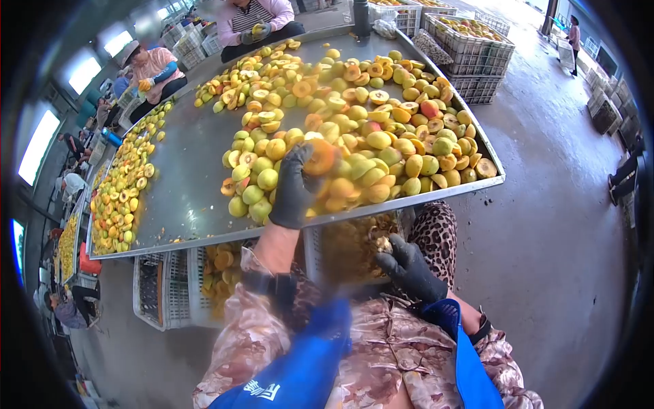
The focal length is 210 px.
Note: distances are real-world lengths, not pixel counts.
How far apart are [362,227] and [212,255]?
24.39 inches

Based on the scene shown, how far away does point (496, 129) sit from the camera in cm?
112.6

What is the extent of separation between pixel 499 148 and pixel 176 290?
201.6 centimetres

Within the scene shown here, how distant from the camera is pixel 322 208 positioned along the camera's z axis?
0.504m

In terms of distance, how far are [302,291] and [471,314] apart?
1.288ft

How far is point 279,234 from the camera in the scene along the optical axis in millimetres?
346

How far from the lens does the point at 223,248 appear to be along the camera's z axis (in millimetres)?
682

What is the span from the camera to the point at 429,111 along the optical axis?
56.1 cm

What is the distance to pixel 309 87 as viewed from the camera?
65.6 cm

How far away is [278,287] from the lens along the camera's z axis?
313 millimetres

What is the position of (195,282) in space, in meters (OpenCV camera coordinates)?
(-0.555, 0.308, 0.669)

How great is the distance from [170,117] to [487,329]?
1.667 meters

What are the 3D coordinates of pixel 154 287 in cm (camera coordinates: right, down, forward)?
(-88.8, 40.5, 68.9)

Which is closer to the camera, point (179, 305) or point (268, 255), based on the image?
point (268, 255)

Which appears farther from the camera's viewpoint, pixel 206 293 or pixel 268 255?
pixel 206 293

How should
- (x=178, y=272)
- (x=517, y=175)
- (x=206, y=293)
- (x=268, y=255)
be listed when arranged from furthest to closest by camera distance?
(x=517, y=175) > (x=178, y=272) > (x=206, y=293) > (x=268, y=255)

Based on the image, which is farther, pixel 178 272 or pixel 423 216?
pixel 178 272

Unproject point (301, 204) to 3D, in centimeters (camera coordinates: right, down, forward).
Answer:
(-5.4, -0.3, 35.5)

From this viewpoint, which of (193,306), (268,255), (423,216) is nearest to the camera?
(268,255)

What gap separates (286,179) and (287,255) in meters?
0.133

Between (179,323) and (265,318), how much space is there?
85.3 cm

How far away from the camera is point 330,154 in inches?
14.63

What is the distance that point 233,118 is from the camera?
0.750 metres
